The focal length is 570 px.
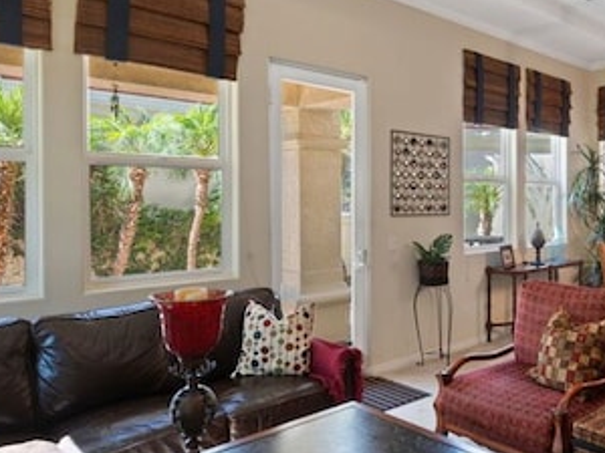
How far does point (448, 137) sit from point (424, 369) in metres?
2.04

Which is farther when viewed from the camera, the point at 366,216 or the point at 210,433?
the point at 366,216

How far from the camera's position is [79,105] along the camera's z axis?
3.33 meters

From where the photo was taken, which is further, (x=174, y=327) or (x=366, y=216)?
(x=366, y=216)

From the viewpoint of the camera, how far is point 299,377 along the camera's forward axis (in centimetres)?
315

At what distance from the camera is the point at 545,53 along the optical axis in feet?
18.8

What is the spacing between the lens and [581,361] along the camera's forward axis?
2609 mm

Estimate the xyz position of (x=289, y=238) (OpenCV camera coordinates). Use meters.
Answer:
(-0.06, 0.09, 4.62)

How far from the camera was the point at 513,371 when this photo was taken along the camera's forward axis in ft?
9.79

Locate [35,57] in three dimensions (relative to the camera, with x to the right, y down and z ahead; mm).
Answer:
(-1303, -867, 3224)

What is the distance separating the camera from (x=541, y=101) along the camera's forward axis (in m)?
5.62

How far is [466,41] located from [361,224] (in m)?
2.12

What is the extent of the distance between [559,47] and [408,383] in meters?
3.94

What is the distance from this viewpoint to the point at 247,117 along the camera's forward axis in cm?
380

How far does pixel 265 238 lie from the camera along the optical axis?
3916 mm

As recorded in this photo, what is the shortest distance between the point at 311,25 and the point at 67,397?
2.74 meters

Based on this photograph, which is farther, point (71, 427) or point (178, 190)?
point (178, 190)

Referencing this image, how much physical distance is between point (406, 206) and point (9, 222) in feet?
8.88

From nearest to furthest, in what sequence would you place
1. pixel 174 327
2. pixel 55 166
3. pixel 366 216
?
pixel 174 327
pixel 55 166
pixel 366 216

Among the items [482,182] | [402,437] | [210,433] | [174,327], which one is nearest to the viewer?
[174,327]

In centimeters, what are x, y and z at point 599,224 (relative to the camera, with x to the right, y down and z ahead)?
(336, -2, 585)

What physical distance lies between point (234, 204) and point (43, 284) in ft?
3.68

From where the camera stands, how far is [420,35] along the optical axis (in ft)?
15.5
